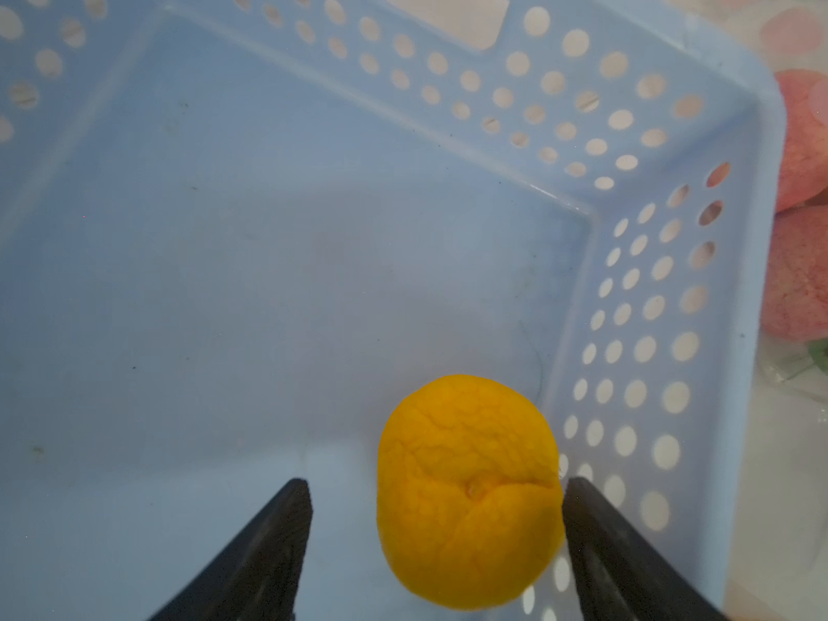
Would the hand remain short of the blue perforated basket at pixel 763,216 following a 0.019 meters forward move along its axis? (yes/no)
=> Yes
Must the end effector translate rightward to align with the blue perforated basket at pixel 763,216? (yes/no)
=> Yes
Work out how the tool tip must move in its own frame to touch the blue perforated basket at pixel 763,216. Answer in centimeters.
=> Right: 9.6 centimeters, up: 6.3 centimeters, forward: 4.0 centimeters
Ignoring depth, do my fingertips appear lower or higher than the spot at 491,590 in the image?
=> Higher
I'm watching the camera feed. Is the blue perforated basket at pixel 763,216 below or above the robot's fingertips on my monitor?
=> Above
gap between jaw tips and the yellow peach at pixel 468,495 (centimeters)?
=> 0.8 centimeters
